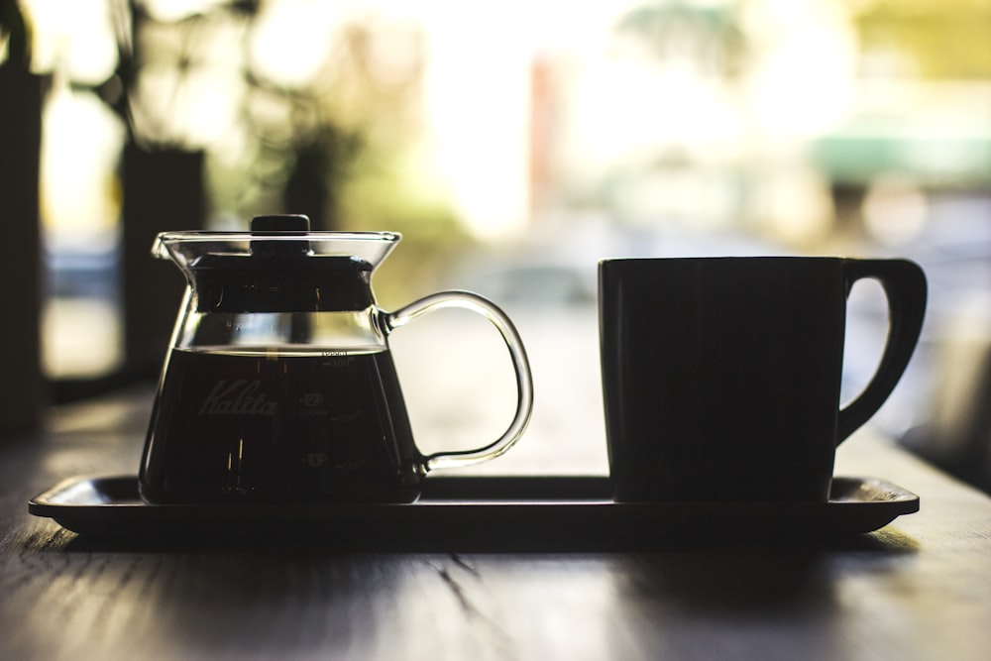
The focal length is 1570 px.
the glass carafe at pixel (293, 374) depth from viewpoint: 57.5 cm
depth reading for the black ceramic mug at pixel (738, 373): 58.2 cm
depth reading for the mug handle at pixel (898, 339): 61.2 cm
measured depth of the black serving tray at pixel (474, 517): 58.1 cm
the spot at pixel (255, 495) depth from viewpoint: 57.1 cm
